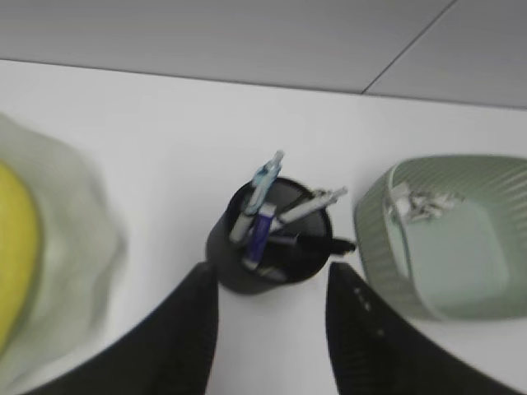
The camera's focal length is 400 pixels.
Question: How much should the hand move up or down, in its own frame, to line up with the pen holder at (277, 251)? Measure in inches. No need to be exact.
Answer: 4 inches down

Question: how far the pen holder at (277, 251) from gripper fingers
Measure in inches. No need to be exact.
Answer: Around 8 inches

